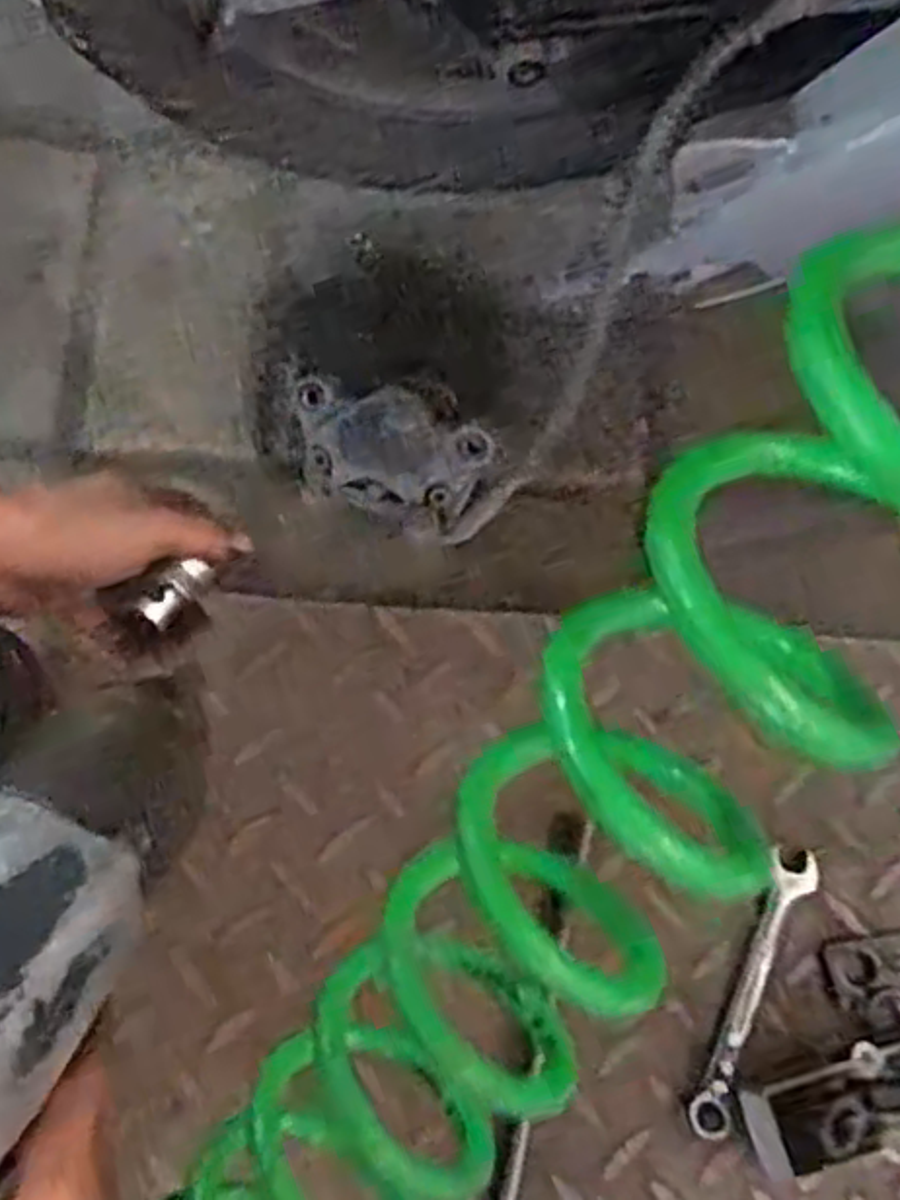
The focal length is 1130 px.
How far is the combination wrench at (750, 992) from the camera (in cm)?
52.2
